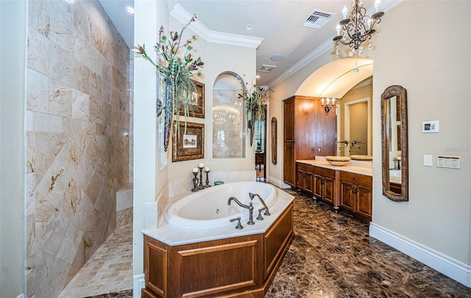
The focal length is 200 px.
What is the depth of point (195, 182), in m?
2.914
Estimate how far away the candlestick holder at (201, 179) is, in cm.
300.0
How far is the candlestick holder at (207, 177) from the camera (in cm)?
306.4
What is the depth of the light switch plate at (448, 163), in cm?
194.7
